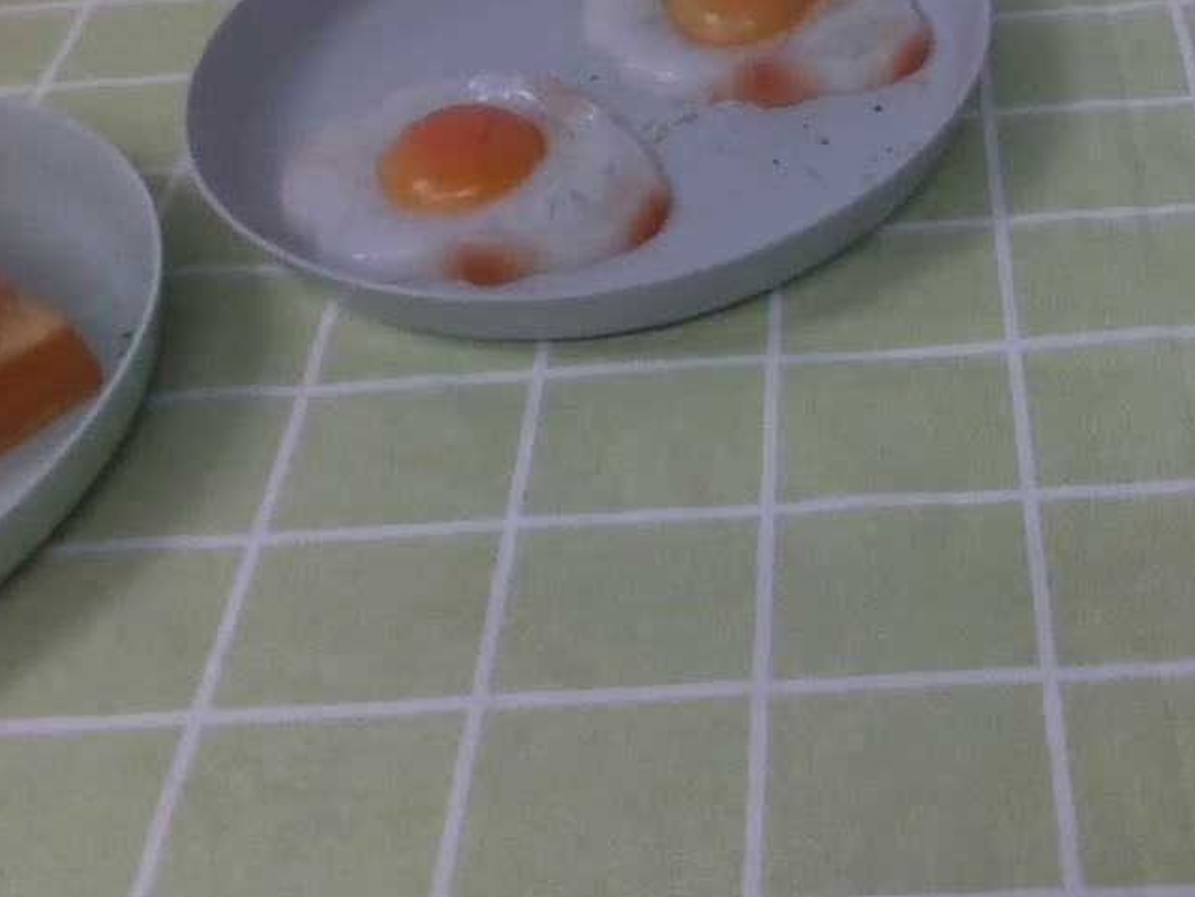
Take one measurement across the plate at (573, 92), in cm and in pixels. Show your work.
Physical span: about 18.2 cm
Edge pixels: (189, 144), (987, 38)
Span in pixels = sqrt((987 - 189)^2 + (144 - 38)^2) = 805 px
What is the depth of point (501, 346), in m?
0.349
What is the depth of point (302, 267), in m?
0.347
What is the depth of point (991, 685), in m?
0.277
